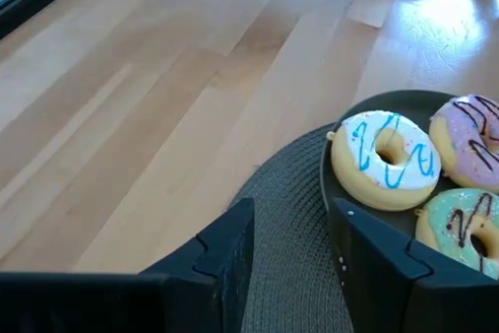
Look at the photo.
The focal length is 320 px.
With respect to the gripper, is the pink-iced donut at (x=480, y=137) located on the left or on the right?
Going by the photo, right.
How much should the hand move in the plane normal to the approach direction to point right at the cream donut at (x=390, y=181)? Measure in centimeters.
Move 8.4 centimeters right and 3.6 centimeters down.
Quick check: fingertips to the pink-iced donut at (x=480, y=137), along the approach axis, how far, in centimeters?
Around 13.7 centimeters forward.
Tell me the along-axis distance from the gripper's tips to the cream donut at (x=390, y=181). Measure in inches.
Around 4.3 inches forward.
